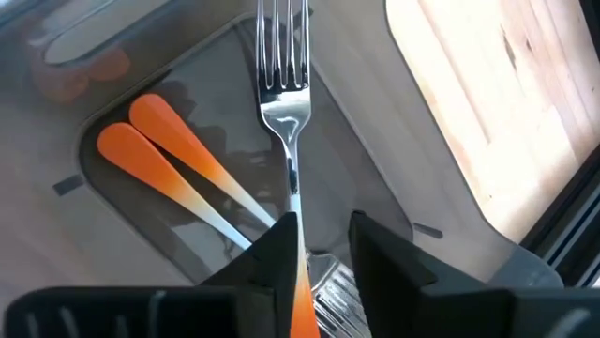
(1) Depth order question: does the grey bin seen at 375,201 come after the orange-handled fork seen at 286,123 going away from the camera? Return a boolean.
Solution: true
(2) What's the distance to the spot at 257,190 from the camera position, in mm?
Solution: 160 millimetres
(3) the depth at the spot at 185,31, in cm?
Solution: 14.0 centimetres
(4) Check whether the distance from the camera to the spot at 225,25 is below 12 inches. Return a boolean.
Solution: true
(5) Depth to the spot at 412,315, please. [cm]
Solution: 6.3 centimetres
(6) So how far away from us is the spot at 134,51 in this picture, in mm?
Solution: 134 millimetres
